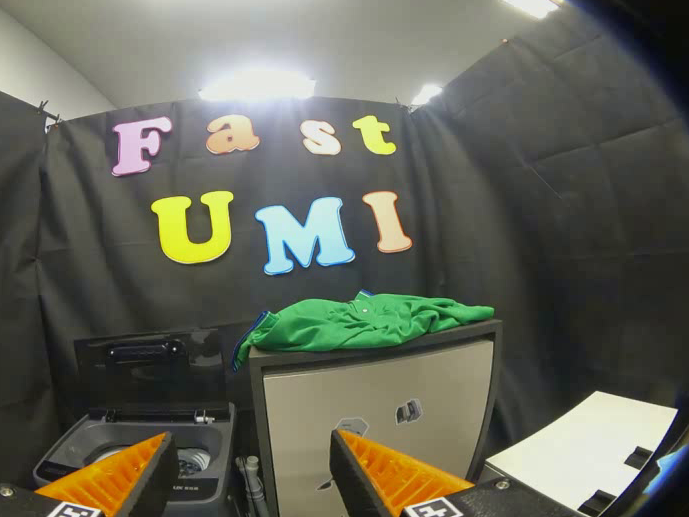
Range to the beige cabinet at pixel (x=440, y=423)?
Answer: About 1.3 ft.
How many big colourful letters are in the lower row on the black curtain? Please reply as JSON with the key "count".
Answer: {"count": 3}
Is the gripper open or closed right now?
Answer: It is open.
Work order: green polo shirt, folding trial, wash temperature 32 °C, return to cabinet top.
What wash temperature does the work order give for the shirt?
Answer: The work order gives a wash temperature of 32 °C.
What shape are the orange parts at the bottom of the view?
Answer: They are wedge-shaped, tapering like triangles.
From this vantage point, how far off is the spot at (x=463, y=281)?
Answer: I'd estimate 4.1 ft.
